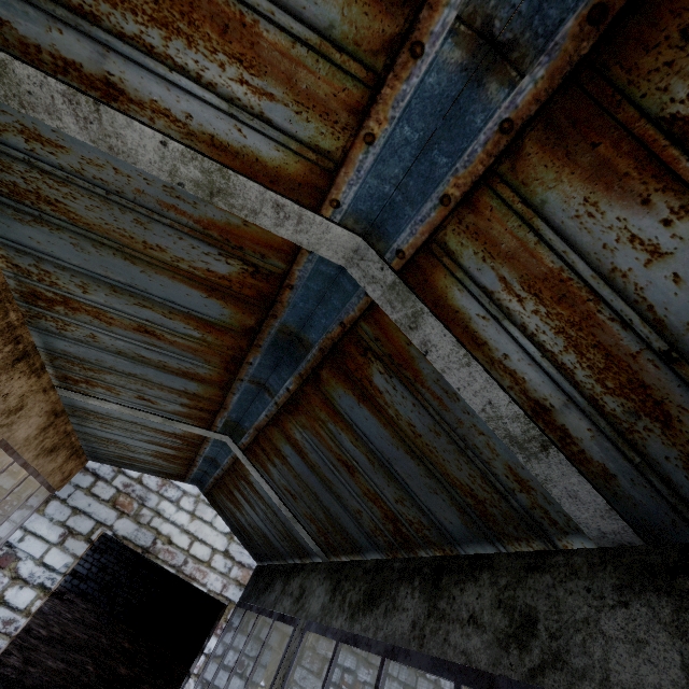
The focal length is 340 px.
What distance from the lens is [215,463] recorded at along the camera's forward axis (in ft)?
16.2

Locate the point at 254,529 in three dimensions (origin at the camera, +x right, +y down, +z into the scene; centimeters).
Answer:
(-137, 282, 525)

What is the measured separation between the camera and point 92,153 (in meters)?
1.48

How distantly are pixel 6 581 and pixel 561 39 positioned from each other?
7774 millimetres

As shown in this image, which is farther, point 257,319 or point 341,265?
point 257,319

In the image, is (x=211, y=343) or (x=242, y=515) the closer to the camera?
(x=211, y=343)

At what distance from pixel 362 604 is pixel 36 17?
3.84 metres

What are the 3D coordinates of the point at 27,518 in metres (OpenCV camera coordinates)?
(-4.76, 2.61, 5.17)

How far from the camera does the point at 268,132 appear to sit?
1.32 m

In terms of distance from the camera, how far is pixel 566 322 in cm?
126

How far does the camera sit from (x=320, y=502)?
131 inches

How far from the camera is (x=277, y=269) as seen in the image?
6.15ft

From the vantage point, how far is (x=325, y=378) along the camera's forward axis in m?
2.35

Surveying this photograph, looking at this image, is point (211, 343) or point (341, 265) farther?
point (211, 343)

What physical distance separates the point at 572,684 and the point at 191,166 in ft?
8.58

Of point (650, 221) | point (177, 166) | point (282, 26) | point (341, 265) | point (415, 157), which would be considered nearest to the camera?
point (650, 221)

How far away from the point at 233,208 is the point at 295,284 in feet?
1.71

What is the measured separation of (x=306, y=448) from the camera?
9.82 feet

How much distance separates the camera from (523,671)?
1.55 meters

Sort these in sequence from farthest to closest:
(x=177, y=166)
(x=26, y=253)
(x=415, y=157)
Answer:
(x=26, y=253) > (x=177, y=166) > (x=415, y=157)

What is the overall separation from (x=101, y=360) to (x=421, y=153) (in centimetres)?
301

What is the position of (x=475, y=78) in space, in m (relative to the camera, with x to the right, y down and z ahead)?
(0.42, -0.85, 1.10)

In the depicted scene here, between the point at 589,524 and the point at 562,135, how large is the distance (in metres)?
1.62
